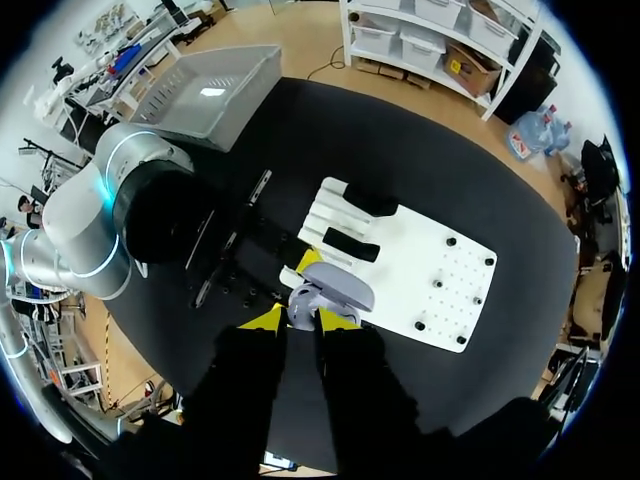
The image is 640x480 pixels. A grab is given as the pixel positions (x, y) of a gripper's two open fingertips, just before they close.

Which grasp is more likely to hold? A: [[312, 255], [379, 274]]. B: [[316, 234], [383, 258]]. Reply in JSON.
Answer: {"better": "B", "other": "slips"}

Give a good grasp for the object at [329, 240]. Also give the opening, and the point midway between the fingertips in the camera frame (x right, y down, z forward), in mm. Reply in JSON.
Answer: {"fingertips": [[343, 262], [356, 231]], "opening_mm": 42, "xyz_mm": [52, 17, 258]}

